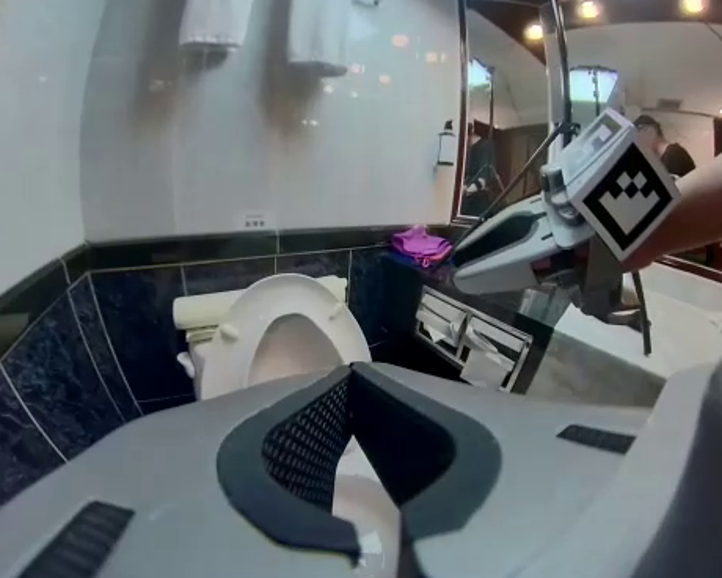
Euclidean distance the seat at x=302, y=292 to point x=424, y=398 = 0.39 metres
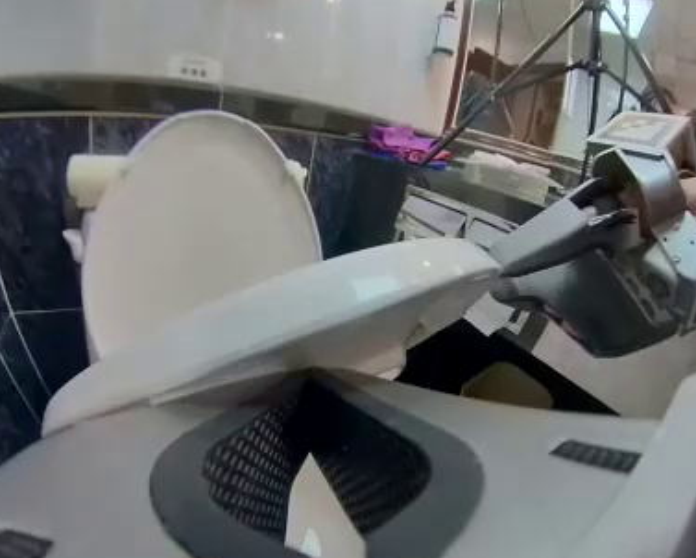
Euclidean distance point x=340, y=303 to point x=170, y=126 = 0.33 metres
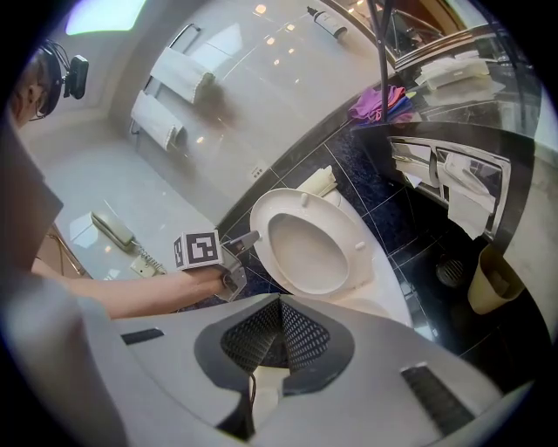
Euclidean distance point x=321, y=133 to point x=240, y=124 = 0.32 metres
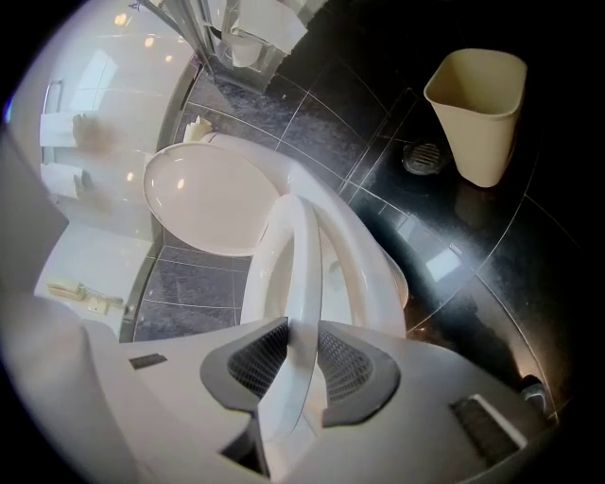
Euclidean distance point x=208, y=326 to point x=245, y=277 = 0.34 metres
